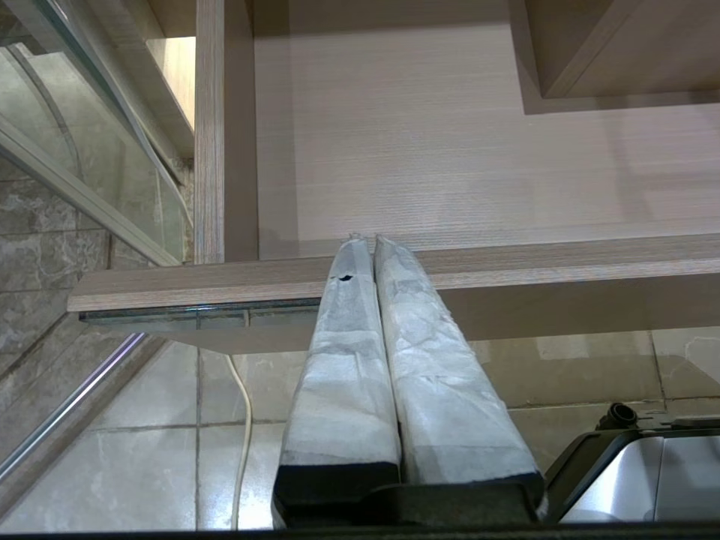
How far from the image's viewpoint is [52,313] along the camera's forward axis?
563mm

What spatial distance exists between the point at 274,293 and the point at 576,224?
0.29m

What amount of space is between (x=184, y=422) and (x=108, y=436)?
3.55 inches

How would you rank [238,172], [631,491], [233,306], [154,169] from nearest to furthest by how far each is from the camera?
[233,306]
[238,172]
[631,491]
[154,169]

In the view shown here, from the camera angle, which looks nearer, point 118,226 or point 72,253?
point 118,226

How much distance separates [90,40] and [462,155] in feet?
1.02

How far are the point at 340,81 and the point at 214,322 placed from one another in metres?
0.28

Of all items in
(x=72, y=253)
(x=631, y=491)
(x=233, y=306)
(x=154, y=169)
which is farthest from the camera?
(x=72, y=253)

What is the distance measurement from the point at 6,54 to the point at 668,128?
480 millimetres

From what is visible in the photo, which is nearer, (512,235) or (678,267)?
(678,267)

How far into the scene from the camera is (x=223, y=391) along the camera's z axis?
570 mm

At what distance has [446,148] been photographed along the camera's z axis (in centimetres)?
39.8

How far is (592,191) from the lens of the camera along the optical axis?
395mm

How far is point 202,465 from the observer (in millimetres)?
547

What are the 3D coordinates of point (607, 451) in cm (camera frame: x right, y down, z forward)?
(18.3, 13.5, 37.2)

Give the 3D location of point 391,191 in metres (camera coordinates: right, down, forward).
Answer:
(0.024, -0.061, 0.387)

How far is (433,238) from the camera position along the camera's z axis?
1.237 ft

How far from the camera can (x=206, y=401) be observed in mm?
565

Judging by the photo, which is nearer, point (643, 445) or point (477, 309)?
point (477, 309)

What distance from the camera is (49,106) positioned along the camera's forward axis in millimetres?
318

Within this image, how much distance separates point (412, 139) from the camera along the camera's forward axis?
398 mm

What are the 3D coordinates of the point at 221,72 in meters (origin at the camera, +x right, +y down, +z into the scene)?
(-0.080, -0.114, 0.280)

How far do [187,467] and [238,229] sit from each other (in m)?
0.37
